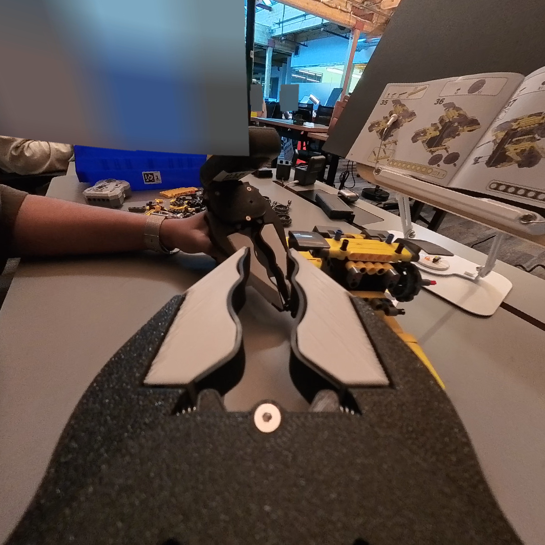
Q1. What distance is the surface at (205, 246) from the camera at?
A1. ~286 mm

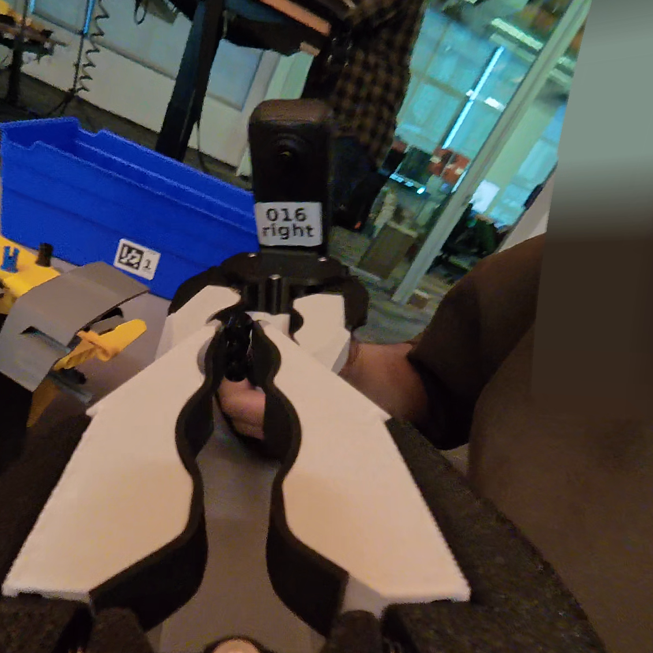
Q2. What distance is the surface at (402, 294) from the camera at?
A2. ~4316 mm

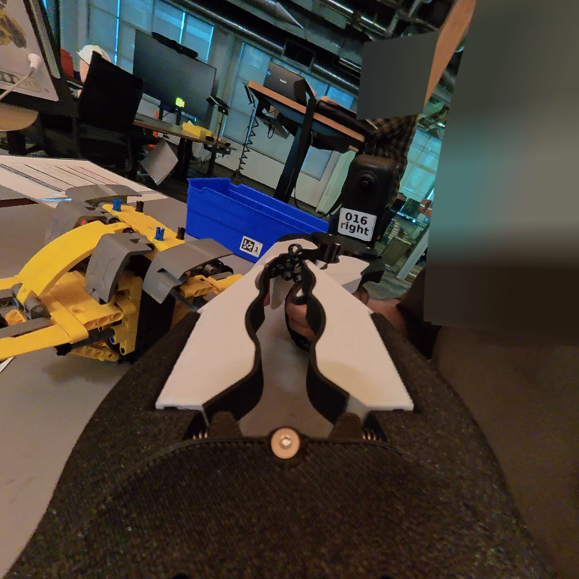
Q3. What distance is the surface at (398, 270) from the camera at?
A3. ~4339 mm

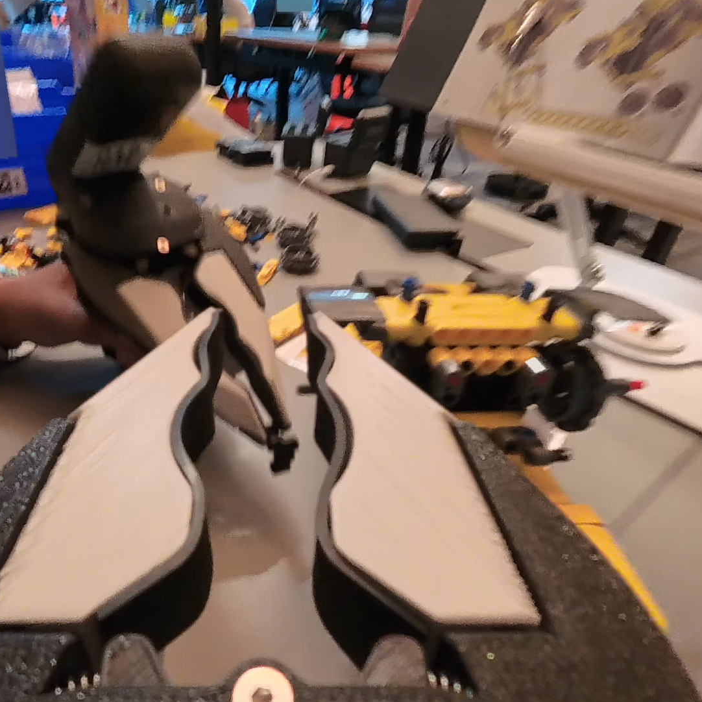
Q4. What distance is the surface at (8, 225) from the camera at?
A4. ~523 mm

